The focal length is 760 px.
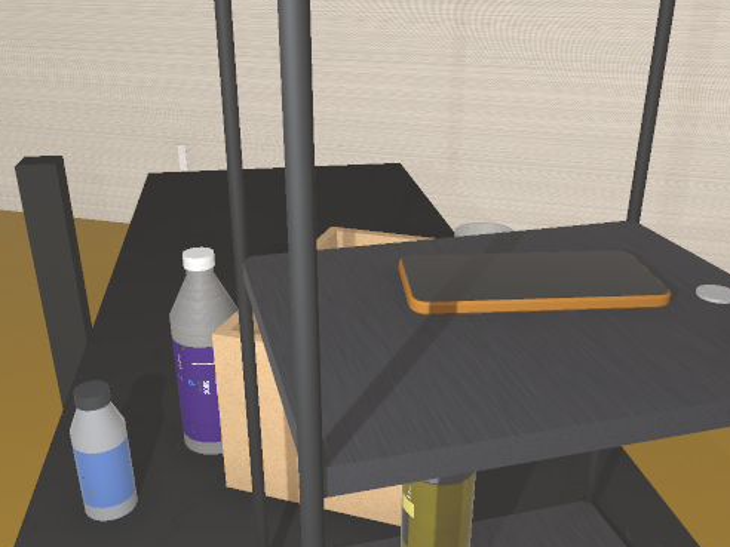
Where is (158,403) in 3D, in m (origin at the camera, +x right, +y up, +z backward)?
(-0.240, -0.152, -0.877)

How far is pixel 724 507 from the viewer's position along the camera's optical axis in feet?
6.21

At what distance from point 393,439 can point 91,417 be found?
16.68 inches

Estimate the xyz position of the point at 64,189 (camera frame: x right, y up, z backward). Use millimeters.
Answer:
(-782, 220, -1987)

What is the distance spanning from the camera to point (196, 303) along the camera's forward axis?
2.398ft

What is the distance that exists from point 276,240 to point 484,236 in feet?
2.80

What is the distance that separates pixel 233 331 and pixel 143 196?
1.03m

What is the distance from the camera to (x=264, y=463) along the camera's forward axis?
28.04 inches

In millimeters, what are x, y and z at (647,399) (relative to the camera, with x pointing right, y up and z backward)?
(133, -59, -353)

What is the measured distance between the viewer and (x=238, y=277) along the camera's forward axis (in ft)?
1.70

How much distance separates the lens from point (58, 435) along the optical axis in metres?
0.82

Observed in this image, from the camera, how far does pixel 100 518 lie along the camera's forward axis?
694 millimetres

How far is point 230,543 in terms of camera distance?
668 millimetres

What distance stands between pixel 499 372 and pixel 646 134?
0.907 feet

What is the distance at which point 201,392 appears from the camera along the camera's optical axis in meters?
0.76

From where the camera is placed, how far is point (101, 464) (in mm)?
671
